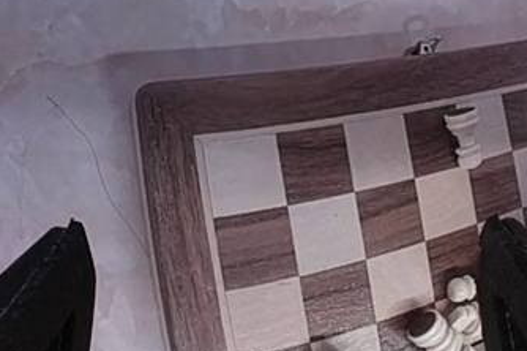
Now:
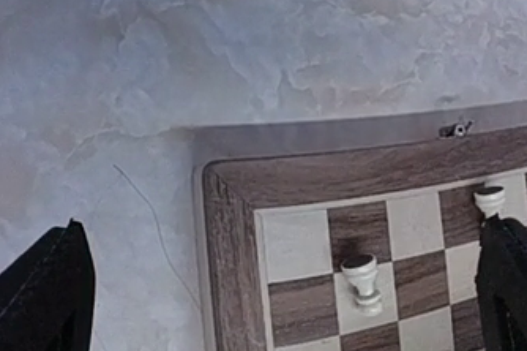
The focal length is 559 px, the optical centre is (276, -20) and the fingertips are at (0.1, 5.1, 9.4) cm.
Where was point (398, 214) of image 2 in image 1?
[358, 139]
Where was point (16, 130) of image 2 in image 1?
out of view
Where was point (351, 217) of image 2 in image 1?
[304, 142]
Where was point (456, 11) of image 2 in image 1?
out of view
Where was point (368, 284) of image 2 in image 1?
[328, 217]
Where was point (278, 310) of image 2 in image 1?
[227, 248]
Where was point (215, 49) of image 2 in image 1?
out of view
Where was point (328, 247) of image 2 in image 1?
[280, 176]
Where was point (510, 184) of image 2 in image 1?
[485, 106]
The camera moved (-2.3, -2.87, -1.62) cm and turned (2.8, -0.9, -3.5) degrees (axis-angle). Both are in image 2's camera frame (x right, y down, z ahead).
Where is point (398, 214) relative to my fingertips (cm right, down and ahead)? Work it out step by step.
Same point in image 1: (358, 139)
Lens distortion: too large to triangulate
Depth ≈ 24.3 cm
Right of the camera ≈ 5.7 cm
Down from the camera ≈ 11.0 cm
From the fingertips = (right, down, depth) − fingertips = (5.7, 11.0, 24.3) − (0.1, 5.1, 9.4) = (5.6, 5.9, 14.9) cm
Would the fingertips close on that exact spot? no
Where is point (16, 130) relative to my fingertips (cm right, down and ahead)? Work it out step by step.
Same point in image 1: out of view, so can't triangulate
Depth ≈ 22.3 cm
Right of the camera ≈ -11.5 cm
Down from the camera ≈ 6.6 cm
From the fingertips = (right, down, depth) − fingertips = (-11.5, 6.6, 22.3) − (0.1, 5.1, 9.4) = (-11.6, 1.5, 12.9) cm
Would the fingertips close on that exact spot? no
